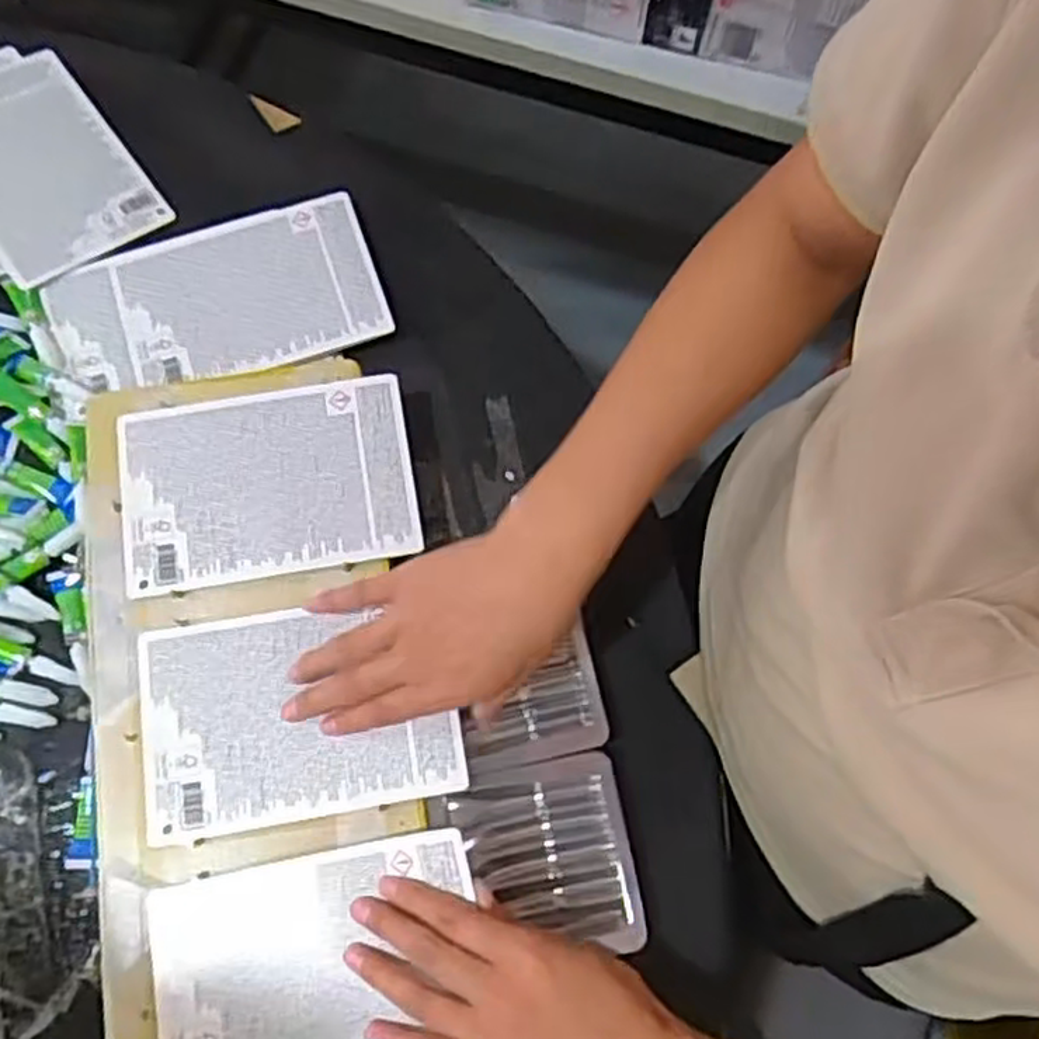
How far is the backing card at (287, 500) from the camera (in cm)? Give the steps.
Opposite edges: (120, 509), (411, 461)
Physical size ≈ 17.5 cm
Size in the image = sqrt((411 - 120)^2 + (509 - 461)^2) = 295 px
Focal length ≈ 920 px
Distance from the camera = focal length * physical size / size in the image = 920 * 17.5 / 295 = 54.6 cm
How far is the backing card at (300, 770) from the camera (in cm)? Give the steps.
Opposite edges: (143, 772), (459, 719)
Physical size ≈ 17.6 cm
Size in the image = sqrt((459 - 143)^2 + (772 - 719)^2) = 320 px
Distance from the camera = focal length * physical size / size in the image = 920 * 17.6 / 320 = 50.6 cm
